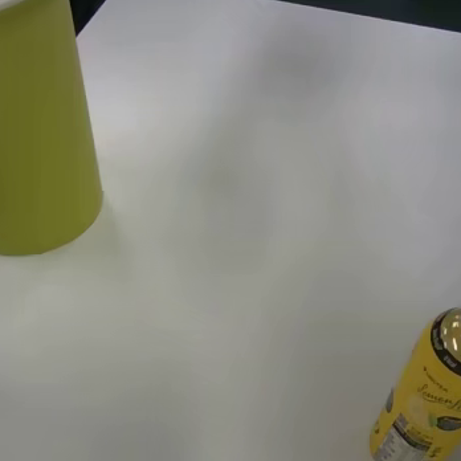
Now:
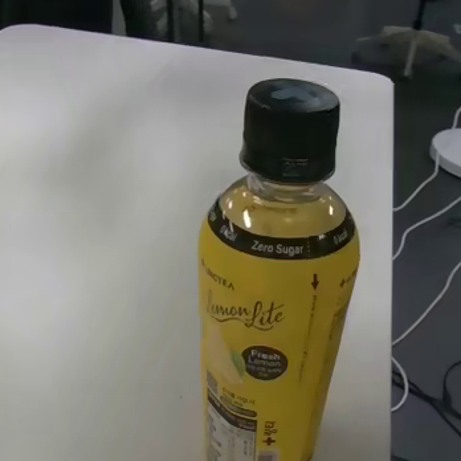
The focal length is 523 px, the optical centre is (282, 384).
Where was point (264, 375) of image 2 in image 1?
[446, 428]
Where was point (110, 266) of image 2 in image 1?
[271, 277]
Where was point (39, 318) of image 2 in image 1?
[228, 327]
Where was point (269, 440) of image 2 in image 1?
[433, 455]
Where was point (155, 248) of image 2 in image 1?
[303, 258]
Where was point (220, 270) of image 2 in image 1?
[439, 380]
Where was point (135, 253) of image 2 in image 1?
[288, 263]
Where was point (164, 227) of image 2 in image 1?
[307, 235]
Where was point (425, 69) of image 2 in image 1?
out of view
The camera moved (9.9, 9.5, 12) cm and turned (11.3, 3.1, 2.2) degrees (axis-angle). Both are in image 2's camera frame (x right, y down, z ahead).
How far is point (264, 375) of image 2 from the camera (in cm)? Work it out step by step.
Match in image 1: (446, 428)
Lens distortion: small
Without the rotation = (446, 428) rotated by (-11.3, -3.1, -2.2) degrees = (424, 527)
Shift in x = 424 - 264 = 160 px
Pixels from centre = 424 - 282 = 142 px
Depth = (focal length · move right - pixels from centre · move ahead) / shift = (523 · 9.9 - 142 · 12) / 160 = (5177.7 - 1704) / 160 = 3473.7 / 160 = 21.7 cm
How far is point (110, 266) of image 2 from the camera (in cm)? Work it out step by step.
Match in image 1: (271, 277)
Lens distortion: small
Without the rotation = (271, 277) rotated by (-11.3, -3.1, -2.2) degrees = (241, 382)
Shift in x = 241 - 110 = 131 px
Pixels from centre = 241 - 282 = -41 px
Depth = (focal length · move right - pixels from centre · move ahead) / shift = (523 · 9.9 - (-41) · 12) / 131 = (5177.7 - (-492)) / 131 = 5669.7 / 131 = 43.3 cm
